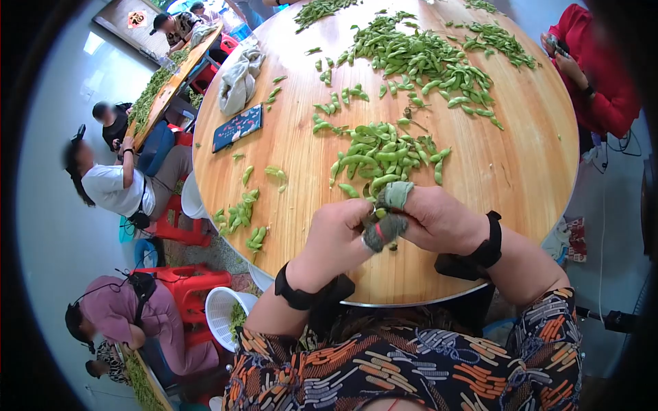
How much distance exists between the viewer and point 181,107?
62.10 inches

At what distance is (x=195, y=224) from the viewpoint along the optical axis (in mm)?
1288

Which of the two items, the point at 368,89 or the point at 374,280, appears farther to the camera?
the point at 368,89

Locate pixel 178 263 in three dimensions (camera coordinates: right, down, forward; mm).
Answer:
(-1453, 506, 1464)

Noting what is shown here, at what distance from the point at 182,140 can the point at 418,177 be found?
1.534 m

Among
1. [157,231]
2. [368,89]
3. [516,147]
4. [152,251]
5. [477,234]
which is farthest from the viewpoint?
[152,251]

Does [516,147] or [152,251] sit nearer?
[516,147]

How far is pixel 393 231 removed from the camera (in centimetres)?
20.3

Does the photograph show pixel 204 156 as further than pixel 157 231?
No

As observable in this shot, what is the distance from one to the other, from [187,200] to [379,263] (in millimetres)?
1211

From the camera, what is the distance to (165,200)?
3.343 ft

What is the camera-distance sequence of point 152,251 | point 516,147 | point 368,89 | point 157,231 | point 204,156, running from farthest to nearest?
1. point 152,251
2. point 157,231
3. point 204,156
4. point 368,89
5. point 516,147

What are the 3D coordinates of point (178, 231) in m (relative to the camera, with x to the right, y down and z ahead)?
(-1.160, 0.174, 1.211)

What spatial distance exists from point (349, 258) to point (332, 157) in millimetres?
206

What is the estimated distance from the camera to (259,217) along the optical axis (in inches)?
15.31

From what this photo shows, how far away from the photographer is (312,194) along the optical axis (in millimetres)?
364

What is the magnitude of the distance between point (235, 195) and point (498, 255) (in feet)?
1.574

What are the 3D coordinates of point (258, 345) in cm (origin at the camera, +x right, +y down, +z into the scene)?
(-11.2, 19.7, 23.7)

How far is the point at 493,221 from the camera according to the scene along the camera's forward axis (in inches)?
8.28

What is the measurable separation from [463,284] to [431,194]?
0.172 metres

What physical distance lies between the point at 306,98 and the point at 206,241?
57.24 inches

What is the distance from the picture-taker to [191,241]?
4.433 ft

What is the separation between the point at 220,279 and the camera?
118.9 centimetres
